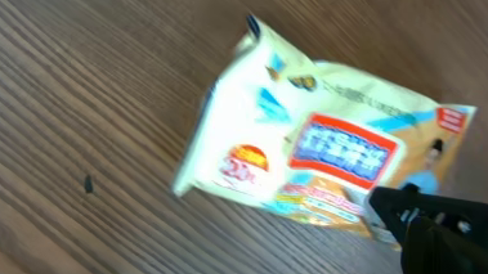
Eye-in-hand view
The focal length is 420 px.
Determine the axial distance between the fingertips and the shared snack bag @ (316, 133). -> The shared snack bag @ (316, 133) is 0.186 m ahead.
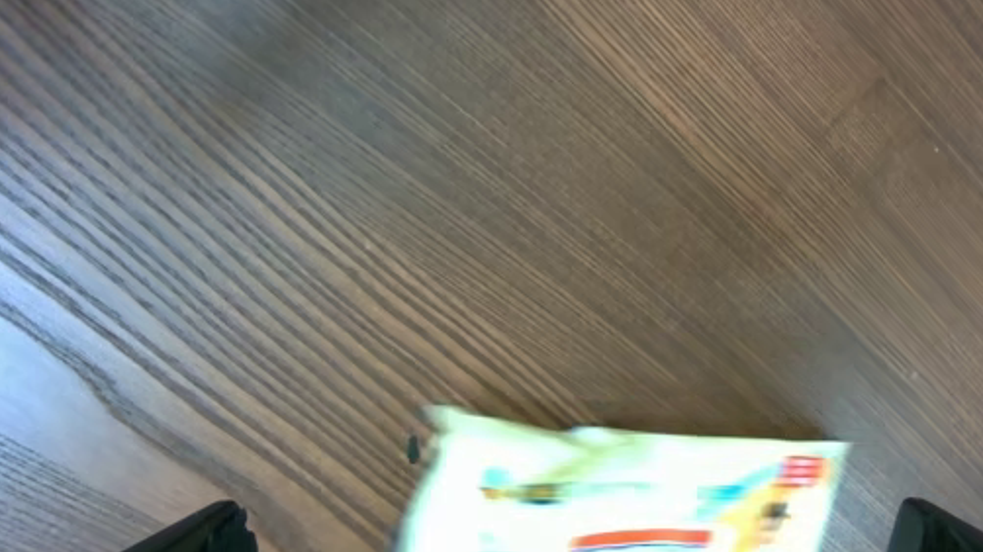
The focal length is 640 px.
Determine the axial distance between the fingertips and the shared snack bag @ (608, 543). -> The shared snack bag @ (608, 543) is 0.156 m ahead.
